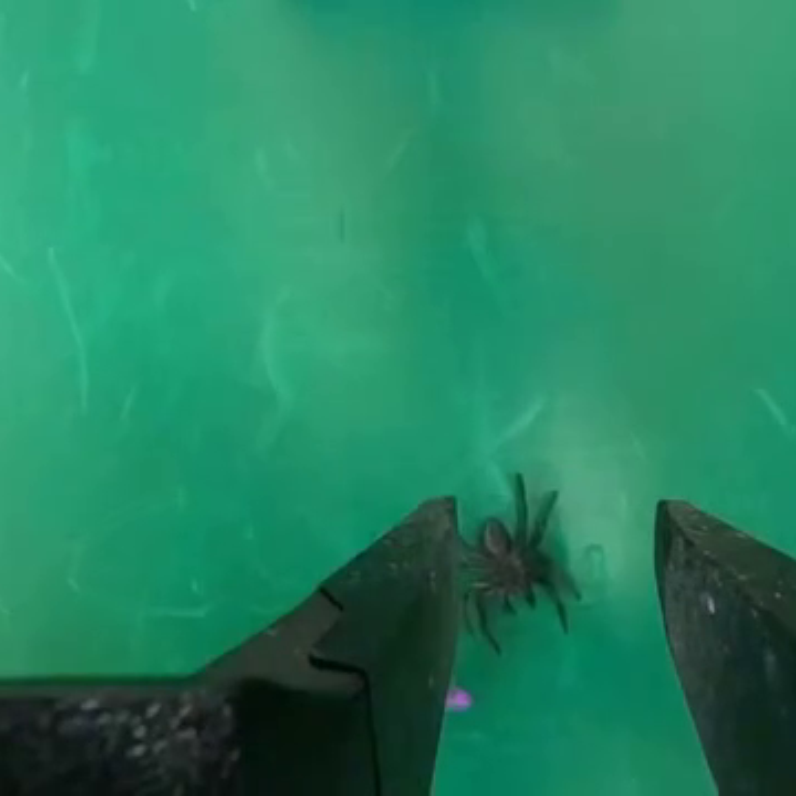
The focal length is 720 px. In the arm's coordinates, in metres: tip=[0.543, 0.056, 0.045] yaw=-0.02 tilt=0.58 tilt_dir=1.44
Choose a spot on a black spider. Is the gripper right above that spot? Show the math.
Black spider: pixel (511, 567)
Where the gripper would land: (530, 541)
Offset right in the picture: about -0.004 m
Offset up in the picture: about -0.005 m
Picture right, in the arm's axes = (cos(yaw), sin(yaw)) = (cos(-0.02), sin(-0.02)) = (1.000, -0.020)
Picture up, in the arm's axes = (-sin(yaw), cos(yaw)) = (0.020, 1.000)
Move = offset right * picture right + offset up * picture up = -0.004 * (1.000, -0.020) + (-0.005) * (0.020, 1.000) = (-0.004, -0.005) m
Goal = tip + move = (0.543, 0.056) + (-0.004, -0.005) = (0.539, 0.051) m
Length of the move = sqrt((-0.004)^2 + (-0.005)^2) = 0.006 m
Lined up (within 0.02 m)? 0.006 < 0.02, so yes
